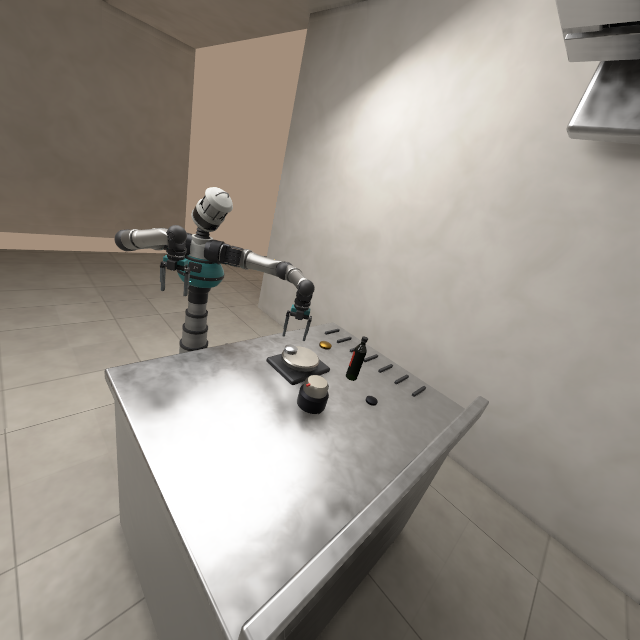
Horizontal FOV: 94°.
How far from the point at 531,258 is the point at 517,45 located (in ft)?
4.102

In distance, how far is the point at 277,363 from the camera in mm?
1320

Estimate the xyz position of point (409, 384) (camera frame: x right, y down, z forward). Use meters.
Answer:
(0.446, 0.321, 1.477)

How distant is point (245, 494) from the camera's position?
0.783 meters

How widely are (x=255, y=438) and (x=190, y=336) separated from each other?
3.077 feet

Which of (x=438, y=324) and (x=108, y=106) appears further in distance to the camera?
(x=108, y=106)

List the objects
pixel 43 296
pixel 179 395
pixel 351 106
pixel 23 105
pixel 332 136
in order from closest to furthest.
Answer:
pixel 179 395 → pixel 351 106 → pixel 332 136 → pixel 43 296 → pixel 23 105

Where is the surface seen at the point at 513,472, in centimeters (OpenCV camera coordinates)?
(134.7, 106.1, 206.3)

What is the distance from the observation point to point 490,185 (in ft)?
6.351

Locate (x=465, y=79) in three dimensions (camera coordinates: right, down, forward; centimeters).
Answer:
(96.1, -158.8, 195.7)

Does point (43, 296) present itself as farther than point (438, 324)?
Yes

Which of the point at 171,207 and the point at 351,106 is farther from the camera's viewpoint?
the point at 171,207

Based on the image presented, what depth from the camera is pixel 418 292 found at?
2.377m

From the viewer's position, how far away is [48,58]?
12.138ft

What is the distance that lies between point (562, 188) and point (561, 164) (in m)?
0.133

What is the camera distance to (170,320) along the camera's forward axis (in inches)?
124.17

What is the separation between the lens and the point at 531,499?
2.007 metres

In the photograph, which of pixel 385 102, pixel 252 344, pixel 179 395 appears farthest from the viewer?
pixel 385 102

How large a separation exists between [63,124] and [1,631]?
5.365 m

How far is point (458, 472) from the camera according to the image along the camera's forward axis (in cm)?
224.8

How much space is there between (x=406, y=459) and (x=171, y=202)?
19.352ft

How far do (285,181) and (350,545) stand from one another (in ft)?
11.060

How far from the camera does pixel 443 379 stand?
2.326 meters
